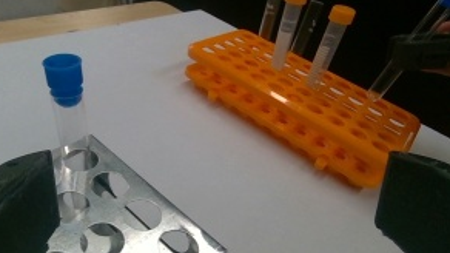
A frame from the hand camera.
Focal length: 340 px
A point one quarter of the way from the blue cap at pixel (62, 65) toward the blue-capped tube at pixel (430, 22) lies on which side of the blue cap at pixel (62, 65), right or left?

right

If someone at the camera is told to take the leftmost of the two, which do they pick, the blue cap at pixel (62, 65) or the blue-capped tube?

the blue cap

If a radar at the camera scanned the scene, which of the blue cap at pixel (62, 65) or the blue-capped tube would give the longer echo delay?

the blue-capped tube

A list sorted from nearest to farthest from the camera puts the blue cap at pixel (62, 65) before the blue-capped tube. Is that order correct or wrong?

correct

